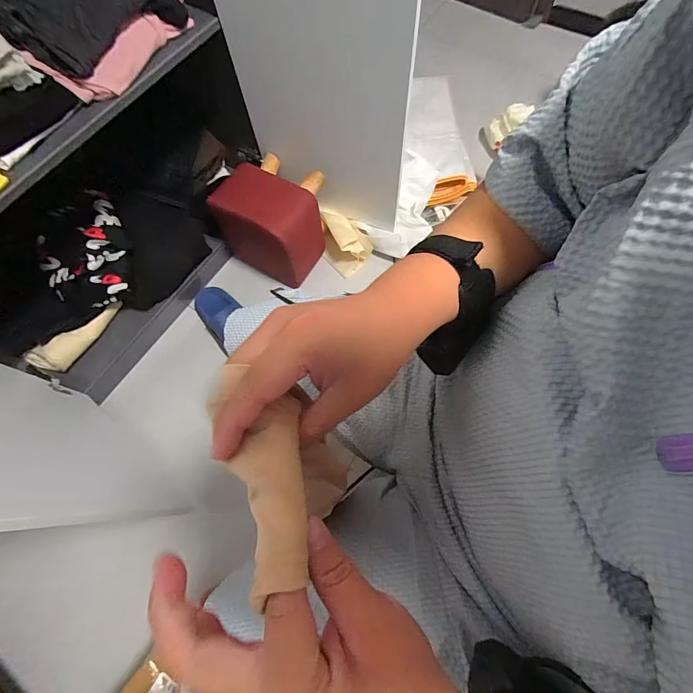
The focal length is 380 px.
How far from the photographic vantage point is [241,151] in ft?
3.672

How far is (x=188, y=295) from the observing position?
1176 mm

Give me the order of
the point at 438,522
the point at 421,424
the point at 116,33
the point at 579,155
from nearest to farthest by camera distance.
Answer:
the point at 579,155 → the point at 438,522 → the point at 421,424 → the point at 116,33

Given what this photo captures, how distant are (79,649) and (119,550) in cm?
22.8

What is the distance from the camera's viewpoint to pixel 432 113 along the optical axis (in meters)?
1.428

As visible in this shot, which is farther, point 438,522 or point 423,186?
point 423,186

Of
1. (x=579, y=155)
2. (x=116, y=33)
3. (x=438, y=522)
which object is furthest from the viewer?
(x=116, y=33)

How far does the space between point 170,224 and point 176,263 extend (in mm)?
112

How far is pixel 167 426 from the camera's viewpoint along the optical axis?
1.018 meters

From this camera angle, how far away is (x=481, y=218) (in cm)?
28.6

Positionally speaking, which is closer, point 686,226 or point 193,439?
point 686,226

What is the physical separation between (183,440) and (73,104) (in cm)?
77.7

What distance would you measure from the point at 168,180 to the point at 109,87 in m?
0.395

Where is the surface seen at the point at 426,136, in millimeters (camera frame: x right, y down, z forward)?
(288, -752, 1344)

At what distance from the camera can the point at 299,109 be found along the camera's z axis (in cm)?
90.5

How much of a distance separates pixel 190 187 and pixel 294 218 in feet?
1.403

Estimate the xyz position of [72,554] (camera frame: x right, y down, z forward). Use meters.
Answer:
(-0.745, 0.566, 1.020)

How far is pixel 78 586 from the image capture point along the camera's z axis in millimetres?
979

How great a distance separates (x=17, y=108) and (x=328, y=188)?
68.9 cm

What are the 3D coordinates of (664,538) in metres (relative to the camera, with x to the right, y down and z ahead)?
(0.140, 0.085, 0.165)

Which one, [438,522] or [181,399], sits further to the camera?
[181,399]

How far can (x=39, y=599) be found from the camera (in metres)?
0.931

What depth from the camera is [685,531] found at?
160 mm
